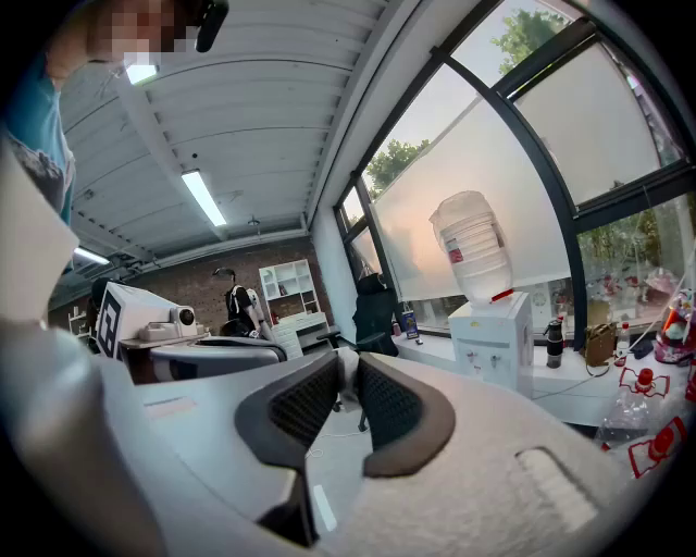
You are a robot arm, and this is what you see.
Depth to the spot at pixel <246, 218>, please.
264.1 centimeters

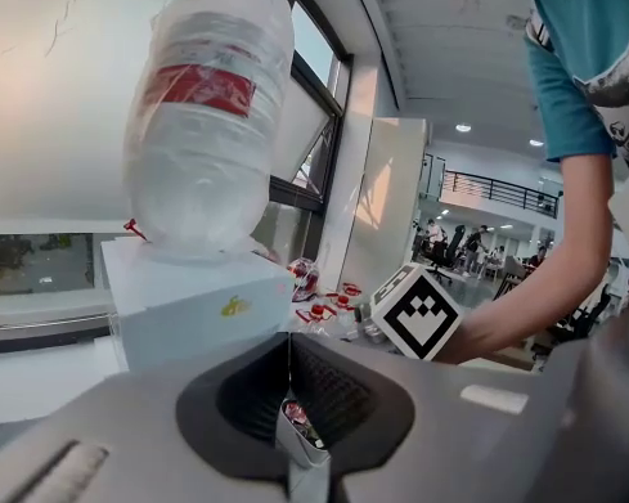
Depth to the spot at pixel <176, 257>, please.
23.8 centimeters

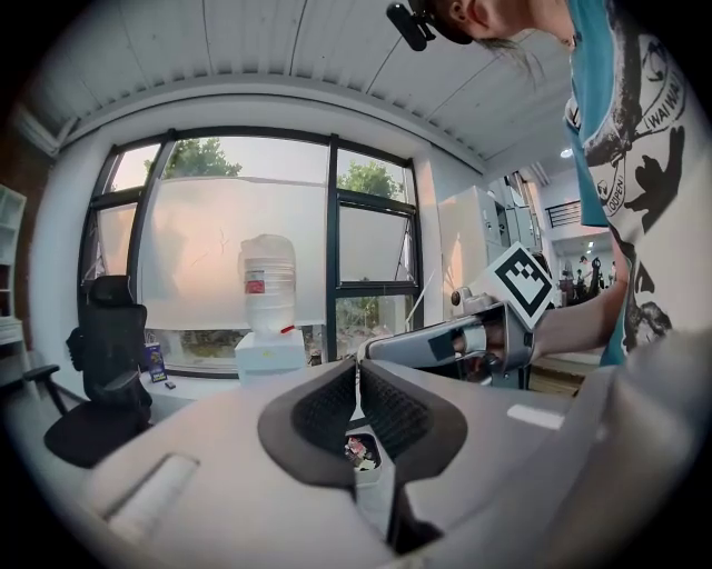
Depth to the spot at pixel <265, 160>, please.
116.2 centimeters

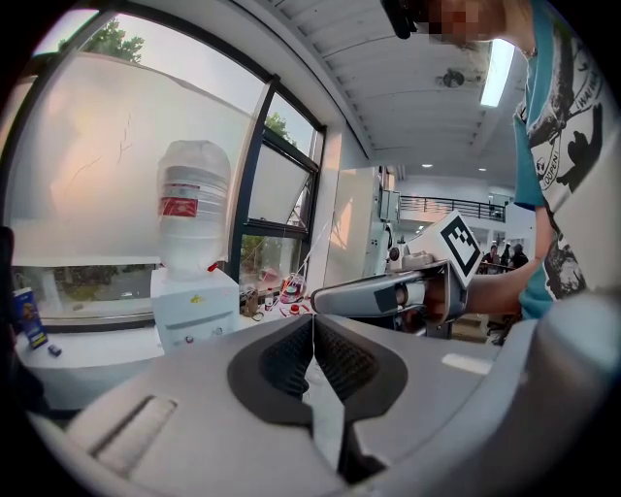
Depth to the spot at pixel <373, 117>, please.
164.6 centimeters

